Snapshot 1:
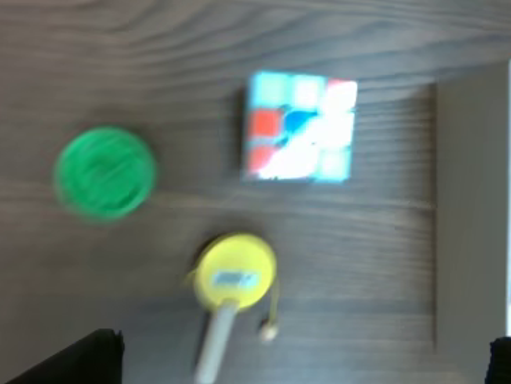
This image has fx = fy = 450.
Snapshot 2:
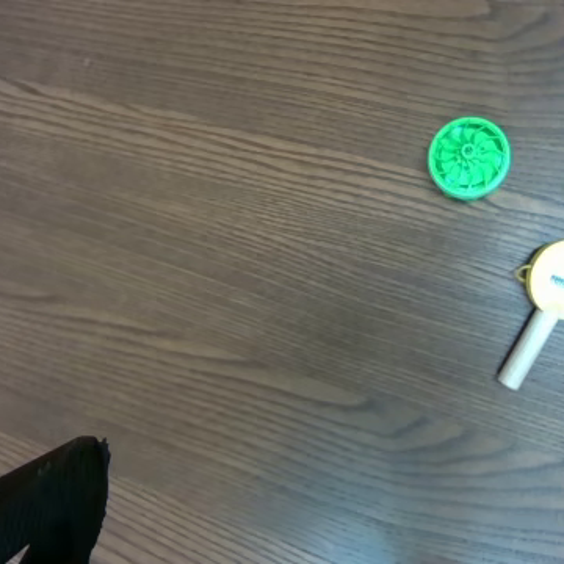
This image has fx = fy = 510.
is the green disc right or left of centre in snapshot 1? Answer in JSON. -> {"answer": "left"}
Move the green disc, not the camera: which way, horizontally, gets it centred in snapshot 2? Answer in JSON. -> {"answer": "left"}
